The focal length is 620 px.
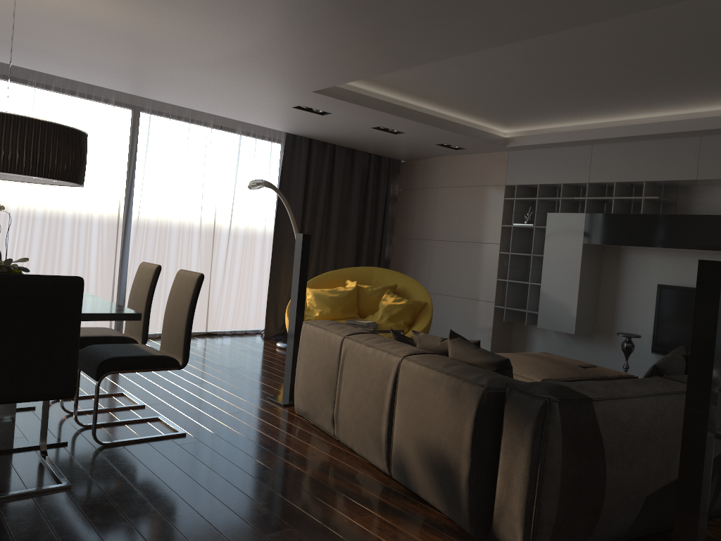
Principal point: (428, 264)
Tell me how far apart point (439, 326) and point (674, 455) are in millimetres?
5314

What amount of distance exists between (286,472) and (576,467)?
1.56 metres

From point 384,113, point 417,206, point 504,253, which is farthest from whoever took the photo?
point 417,206

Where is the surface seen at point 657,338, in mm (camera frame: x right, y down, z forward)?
(2265, 732, 6119)

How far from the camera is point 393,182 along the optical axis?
8985 millimetres

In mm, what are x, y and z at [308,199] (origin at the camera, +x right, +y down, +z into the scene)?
(-1520, -829, 7859)

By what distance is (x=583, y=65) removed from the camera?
4.57m

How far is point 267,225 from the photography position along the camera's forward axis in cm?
791

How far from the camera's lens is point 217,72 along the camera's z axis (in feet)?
16.3

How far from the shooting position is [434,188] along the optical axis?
8227 mm

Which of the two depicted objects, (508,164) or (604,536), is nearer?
(604,536)

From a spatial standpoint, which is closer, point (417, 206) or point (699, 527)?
point (699, 527)

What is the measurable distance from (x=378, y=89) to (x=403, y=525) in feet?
13.5

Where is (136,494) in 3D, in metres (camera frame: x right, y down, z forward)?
(-1.32, 1.04, 2.80)

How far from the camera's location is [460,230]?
7830 mm

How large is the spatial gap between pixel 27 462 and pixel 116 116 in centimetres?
438

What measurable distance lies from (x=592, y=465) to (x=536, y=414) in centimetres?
34

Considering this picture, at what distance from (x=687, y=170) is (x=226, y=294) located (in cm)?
530

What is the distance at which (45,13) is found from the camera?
12.8 feet

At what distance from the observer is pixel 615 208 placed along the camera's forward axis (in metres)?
6.30

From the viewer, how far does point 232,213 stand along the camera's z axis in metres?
7.42

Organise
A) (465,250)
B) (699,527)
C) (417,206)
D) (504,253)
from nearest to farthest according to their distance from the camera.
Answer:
(699,527), (504,253), (465,250), (417,206)
